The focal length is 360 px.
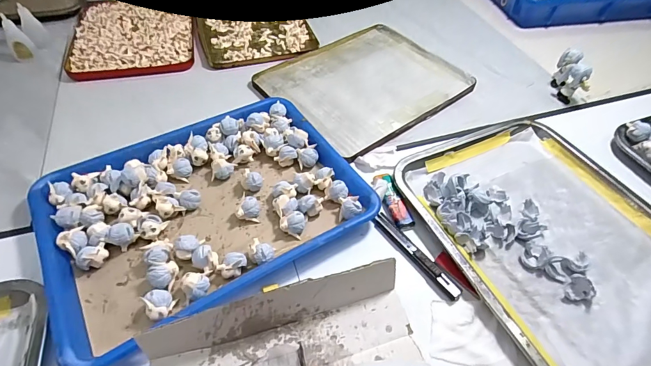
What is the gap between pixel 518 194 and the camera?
455 mm

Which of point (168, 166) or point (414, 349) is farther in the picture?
point (168, 166)

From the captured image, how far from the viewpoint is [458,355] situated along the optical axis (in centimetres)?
33.8

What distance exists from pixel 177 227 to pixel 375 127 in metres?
0.294

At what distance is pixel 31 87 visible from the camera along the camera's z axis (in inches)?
21.51

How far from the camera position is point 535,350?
324 millimetres

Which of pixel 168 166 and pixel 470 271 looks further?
pixel 168 166

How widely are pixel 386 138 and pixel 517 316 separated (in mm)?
267

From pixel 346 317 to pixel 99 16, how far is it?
0.674 m

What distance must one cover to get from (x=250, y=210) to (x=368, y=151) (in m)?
0.184

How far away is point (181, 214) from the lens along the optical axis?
1.352ft

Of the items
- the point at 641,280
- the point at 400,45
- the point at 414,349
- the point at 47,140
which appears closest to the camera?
the point at 414,349

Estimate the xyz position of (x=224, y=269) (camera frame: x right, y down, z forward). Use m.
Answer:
(-0.099, 0.085, 0.356)

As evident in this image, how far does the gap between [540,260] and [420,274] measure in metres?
0.130

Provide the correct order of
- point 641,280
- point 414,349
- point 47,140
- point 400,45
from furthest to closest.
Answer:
point 400,45
point 47,140
point 641,280
point 414,349

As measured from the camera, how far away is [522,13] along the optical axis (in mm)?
709

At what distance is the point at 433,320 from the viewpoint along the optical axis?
358 millimetres

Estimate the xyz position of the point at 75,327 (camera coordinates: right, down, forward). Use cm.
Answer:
(-21.9, 12.6, 31.9)

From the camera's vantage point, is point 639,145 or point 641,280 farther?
point 639,145

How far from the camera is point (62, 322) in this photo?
312 millimetres

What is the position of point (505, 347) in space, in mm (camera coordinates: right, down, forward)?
(169, 155, 342)

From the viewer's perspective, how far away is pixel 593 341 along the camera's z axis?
34.4 cm

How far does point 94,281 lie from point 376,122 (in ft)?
1.286
